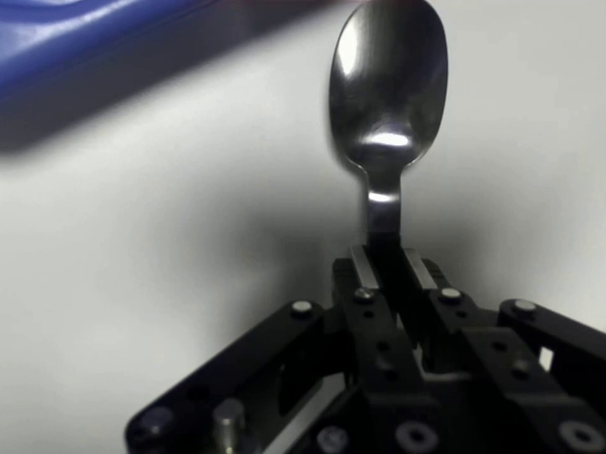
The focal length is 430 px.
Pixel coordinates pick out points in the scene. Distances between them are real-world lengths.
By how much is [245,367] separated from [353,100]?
0.10m

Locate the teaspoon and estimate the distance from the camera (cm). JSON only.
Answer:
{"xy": [389, 81], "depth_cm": 15.5}

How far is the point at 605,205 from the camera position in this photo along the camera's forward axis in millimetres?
204

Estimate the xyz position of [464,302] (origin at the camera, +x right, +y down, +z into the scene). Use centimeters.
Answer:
(4.6, 2.1, 12.2)

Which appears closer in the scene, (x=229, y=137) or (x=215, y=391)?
(x=215, y=391)

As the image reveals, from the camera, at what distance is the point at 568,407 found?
3.03 inches

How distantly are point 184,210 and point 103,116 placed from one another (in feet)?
0.14

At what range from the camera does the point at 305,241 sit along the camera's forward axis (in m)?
0.18

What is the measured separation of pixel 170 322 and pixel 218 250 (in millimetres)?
34

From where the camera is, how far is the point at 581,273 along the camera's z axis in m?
0.21

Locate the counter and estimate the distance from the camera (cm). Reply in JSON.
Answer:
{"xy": [122, 253], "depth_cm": 16.1}

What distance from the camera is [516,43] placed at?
0.593 ft

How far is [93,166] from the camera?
153 millimetres

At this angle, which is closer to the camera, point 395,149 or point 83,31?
point 83,31

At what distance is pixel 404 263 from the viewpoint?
0.492ft

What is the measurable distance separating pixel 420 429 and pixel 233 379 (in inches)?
1.58

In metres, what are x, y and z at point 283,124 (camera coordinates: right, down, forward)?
(-0.008, -0.039, 0.166)

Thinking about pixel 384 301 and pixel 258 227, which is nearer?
pixel 384 301

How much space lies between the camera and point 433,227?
18.7 centimetres
